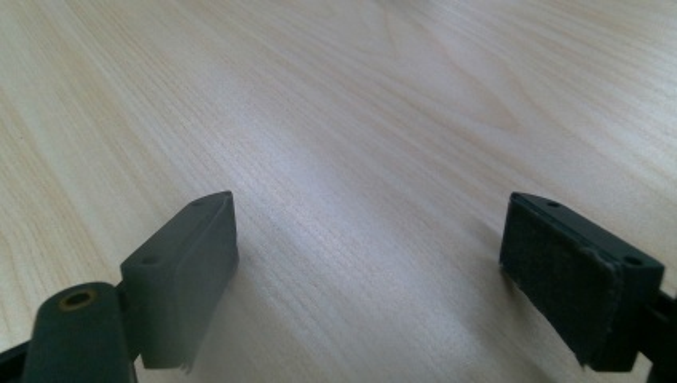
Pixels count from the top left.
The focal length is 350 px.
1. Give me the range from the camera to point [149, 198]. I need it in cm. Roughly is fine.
11 centimetres
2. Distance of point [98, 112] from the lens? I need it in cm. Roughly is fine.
13 centimetres
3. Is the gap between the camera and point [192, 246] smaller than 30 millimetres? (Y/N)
N
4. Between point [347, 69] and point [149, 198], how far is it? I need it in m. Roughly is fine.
0.09 metres
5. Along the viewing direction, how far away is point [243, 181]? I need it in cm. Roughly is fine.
12 centimetres
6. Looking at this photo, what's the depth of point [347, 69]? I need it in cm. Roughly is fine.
14 centimetres
